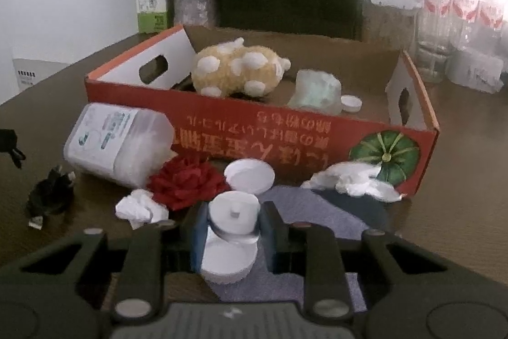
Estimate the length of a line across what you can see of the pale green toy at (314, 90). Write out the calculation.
Real size: about 5.0 cm
Endpoints: (295, 87), (341, 95)
Apparent size = sqrt((341 - 295)^2 + (95 - 87)^2) = 47 px
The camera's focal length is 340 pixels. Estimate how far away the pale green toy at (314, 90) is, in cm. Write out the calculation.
Depth = focal length * real size / apparent size = 340 * 5.0 / 47 = 36.2 cm
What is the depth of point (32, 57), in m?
1.11
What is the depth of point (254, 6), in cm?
61.4
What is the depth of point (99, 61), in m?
0.59
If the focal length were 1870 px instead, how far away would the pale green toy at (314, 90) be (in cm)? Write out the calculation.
Depth = focal length * real size / apparent size = 1870 * 5.0 / 47 = 198.9 cm
